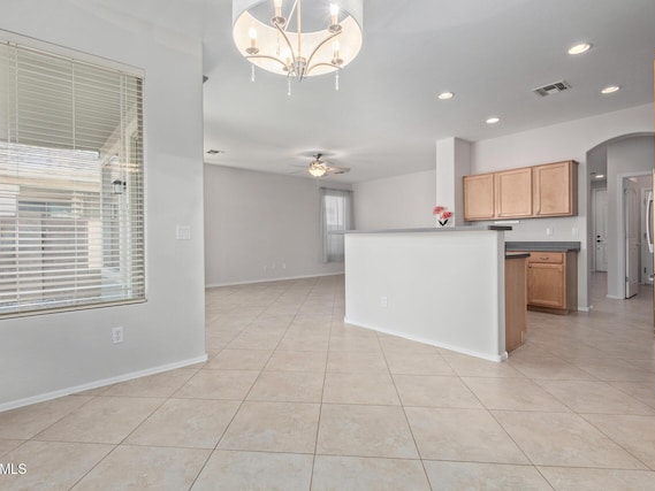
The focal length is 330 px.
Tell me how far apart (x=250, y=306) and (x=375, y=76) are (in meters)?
3.60

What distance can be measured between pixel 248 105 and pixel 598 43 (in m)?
3.47

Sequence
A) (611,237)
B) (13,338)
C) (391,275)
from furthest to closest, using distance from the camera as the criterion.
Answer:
(611,237), (391,275), (13,338)

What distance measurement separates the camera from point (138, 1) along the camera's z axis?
226 cm

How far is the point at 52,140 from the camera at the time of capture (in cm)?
215

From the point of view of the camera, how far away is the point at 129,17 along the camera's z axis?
93.7 inches

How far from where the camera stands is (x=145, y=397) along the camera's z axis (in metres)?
2.15

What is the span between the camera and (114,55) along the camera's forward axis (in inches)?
93.0

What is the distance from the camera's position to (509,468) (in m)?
1.53

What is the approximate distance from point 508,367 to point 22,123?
3.90 metres

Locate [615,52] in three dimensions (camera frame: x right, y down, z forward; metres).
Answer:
(2.53, -1.71, 3.04)

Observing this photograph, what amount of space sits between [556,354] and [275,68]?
11.0 ft

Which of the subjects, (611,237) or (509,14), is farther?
(611,237)

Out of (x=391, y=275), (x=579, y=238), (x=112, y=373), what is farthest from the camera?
(x=579, y=238)

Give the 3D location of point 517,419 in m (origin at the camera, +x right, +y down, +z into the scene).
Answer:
(1.08, 0.99, 1.94)

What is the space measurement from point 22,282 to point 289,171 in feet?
21.2

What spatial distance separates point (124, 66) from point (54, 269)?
5.11 ft

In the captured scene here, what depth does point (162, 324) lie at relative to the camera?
2597 millimetres

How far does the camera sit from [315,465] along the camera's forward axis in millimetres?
1527

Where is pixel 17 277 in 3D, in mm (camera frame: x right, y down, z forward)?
(-1979, 205, 2026)

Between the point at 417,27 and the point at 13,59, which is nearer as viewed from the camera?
the point at 13,59

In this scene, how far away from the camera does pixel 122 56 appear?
94.3 inches

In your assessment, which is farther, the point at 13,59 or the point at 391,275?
the point at 391,275
